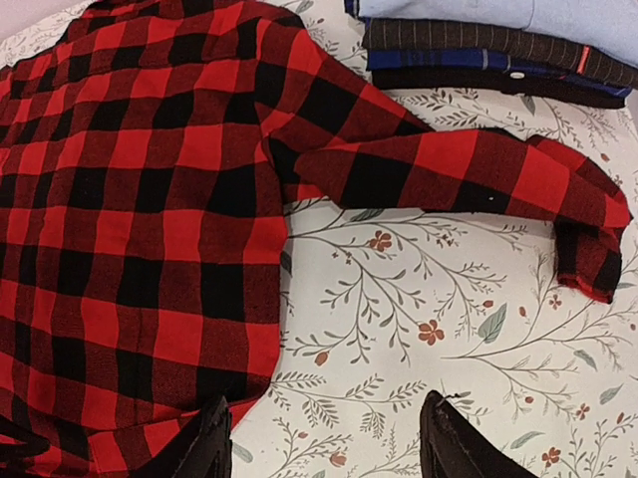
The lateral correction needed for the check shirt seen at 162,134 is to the left.
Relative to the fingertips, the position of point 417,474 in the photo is lower.
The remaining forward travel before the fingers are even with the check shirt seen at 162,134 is 8.9 in.
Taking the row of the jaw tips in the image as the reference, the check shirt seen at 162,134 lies above it.
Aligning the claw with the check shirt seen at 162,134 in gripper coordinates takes 5.6 in left and 2.1 in up.
